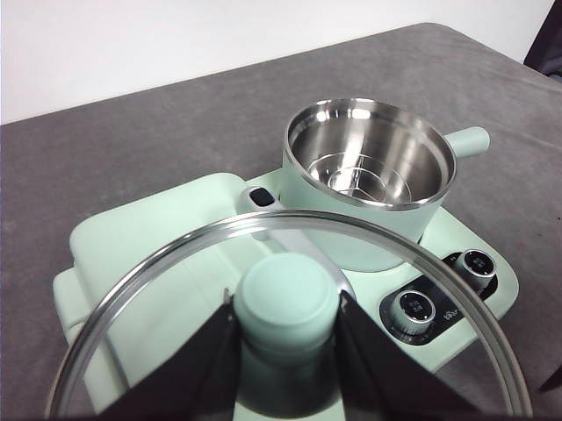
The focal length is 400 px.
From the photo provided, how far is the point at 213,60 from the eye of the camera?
68.9 cm

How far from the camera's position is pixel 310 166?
414 mm

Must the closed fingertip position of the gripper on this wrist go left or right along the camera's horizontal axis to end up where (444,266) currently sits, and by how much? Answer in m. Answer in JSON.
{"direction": "right", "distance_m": 0.066}

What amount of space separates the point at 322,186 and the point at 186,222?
126mm

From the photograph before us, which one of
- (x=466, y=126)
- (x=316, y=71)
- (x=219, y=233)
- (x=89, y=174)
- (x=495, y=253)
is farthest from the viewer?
(x=316, y=71)

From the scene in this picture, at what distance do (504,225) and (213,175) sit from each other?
1.220 ft

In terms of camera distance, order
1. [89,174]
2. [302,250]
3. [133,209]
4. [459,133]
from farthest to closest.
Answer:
[89,174]
[459,133]
[133,209]
[302,250]

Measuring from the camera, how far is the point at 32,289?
39.0 centimetres

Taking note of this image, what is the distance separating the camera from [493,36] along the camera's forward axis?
1173mm

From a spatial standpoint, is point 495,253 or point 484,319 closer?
point 484,319

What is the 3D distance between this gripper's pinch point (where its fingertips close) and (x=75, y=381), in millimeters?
82

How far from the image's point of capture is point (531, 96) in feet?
2.470

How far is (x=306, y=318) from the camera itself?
104 millimetres

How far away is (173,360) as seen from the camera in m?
0.084

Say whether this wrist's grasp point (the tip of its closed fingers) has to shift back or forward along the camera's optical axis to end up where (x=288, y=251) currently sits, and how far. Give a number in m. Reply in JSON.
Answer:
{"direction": "forward", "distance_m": 0.190}

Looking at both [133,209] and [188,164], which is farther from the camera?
[188,164]

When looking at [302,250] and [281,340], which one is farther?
[302,250]

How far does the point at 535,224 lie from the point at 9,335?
1.963 ft

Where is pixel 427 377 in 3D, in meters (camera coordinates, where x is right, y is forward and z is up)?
(0.026, 0.076, -0.032)

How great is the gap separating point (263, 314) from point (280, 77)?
66.4 centimetres

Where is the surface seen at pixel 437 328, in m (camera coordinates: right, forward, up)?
(0.125, 0.334, -0.098)

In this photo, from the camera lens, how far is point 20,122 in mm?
565

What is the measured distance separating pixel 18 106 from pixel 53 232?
23.6 cm

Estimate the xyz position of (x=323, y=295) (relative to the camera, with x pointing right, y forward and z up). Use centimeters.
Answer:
(1.0, 11.0, -2.3)

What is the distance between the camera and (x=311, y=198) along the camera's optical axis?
33.8 cm

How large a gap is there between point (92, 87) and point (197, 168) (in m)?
0.225

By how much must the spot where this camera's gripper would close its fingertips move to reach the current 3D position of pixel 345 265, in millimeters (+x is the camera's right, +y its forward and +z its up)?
(52, 242, -20)
